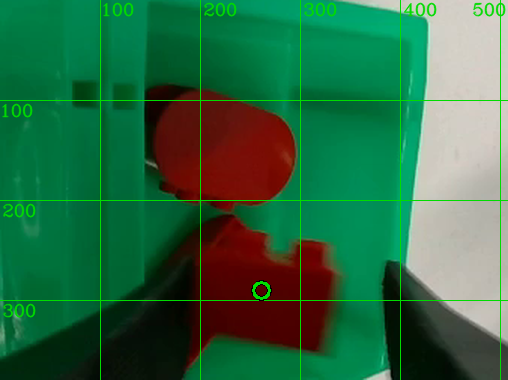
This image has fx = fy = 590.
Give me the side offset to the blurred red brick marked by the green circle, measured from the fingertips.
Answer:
Left 0.2 inches.
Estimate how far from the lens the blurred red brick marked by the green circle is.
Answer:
5.5 inches.
